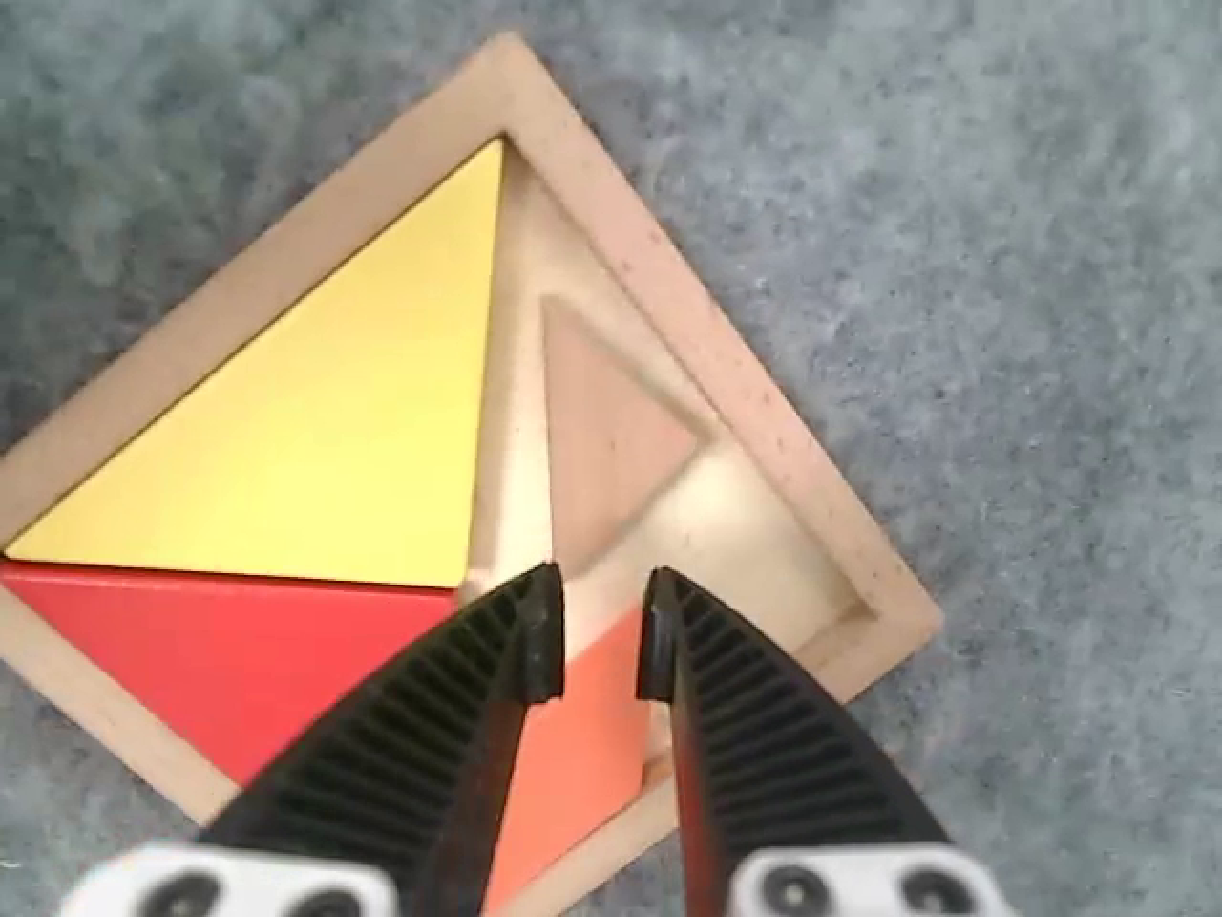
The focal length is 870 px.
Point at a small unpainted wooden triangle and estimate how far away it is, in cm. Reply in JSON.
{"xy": [611, 430], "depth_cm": 14.8}
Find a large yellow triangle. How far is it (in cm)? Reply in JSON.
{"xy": [325, 440], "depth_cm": 13.5}
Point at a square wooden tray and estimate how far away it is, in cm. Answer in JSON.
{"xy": [772, 428], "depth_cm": 14.5}
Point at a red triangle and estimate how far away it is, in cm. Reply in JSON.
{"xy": [210, 650], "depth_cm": 14.0}
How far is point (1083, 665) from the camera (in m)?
0.173
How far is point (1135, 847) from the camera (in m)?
0.187
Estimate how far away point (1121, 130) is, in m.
0.147
